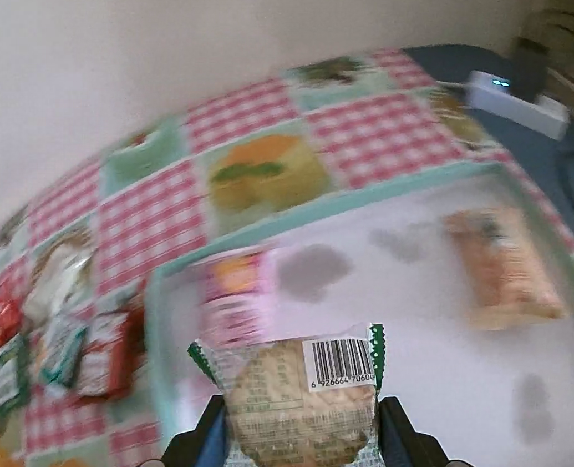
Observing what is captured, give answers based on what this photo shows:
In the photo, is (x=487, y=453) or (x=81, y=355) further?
(x=81, y=355)

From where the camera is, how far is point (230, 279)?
0.209 metres

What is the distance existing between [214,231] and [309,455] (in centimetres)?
22.2

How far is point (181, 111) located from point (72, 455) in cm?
38.9

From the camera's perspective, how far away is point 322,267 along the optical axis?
0.242m

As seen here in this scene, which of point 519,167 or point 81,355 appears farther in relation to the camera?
point 519,167

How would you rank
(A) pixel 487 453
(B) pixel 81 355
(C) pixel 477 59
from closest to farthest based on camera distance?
(A) pixel 487 453, (B) pixel 81 355, (C) pixel 477 59

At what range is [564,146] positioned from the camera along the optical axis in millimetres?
279

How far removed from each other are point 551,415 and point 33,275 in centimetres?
51.0

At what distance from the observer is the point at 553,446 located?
0.434 feet

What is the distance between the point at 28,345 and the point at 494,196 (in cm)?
46.2

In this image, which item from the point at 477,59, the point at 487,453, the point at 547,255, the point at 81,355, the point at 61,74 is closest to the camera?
the point at 487,453

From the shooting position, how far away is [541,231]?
0.207 metres

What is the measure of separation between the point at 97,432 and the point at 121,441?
27 millimetres

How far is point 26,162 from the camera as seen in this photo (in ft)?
1.289

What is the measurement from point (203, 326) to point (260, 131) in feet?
0.737

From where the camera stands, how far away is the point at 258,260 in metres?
0.220

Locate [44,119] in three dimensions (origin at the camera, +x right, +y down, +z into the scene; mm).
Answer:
(-325, -178, 362)

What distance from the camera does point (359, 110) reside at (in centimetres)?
34.5

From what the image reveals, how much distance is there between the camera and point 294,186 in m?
0.299

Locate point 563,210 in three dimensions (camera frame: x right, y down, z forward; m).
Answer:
(0.244, -0.037, 0.233)

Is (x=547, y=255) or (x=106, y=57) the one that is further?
(x=106, y=57)

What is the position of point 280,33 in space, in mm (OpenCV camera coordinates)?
(-10, -264, 390)
